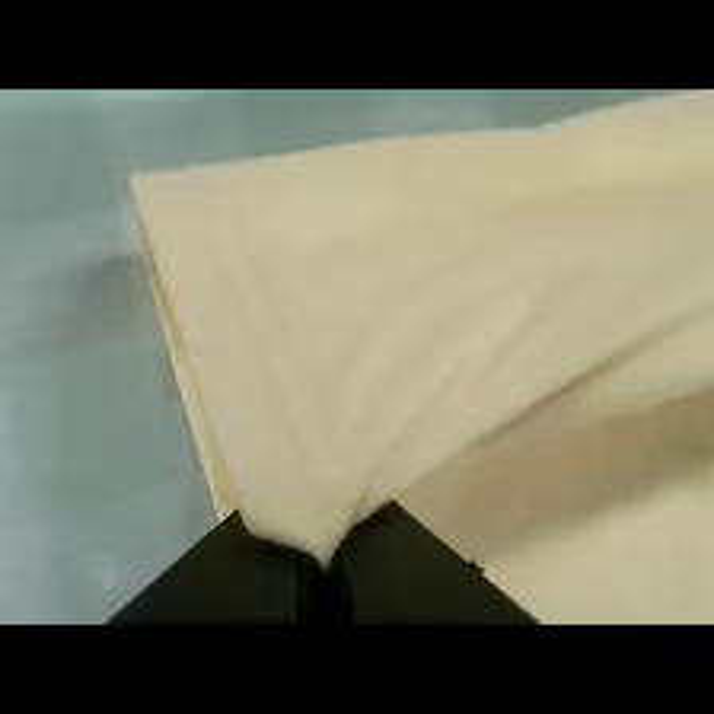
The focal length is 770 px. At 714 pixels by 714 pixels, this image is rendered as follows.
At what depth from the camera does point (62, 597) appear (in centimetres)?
20.7

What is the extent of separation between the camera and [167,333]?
213mm

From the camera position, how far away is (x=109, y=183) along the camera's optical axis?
0.209 m

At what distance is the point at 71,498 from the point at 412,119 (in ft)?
0.487

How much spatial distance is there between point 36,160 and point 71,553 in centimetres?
10.6

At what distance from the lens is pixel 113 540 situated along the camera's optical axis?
0.691 ft

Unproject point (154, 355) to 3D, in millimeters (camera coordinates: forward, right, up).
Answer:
(213, -49, 4)

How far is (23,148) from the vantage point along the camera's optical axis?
0.667 ft

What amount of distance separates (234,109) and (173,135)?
0.75 inches

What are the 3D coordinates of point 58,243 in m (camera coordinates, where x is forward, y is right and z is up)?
(0.206, -0.074, 0.034)

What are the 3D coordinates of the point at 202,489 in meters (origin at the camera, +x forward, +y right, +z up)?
(0.217, -0.037, -0.034)

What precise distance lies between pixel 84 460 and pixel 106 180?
7.7 cm

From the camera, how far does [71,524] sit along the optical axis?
20.7 centimetres

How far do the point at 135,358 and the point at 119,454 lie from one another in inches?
1.05

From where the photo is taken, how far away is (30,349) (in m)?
0.204

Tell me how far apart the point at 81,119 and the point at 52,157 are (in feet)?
0.043

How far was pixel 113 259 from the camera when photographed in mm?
209

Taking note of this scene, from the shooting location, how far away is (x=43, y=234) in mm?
205
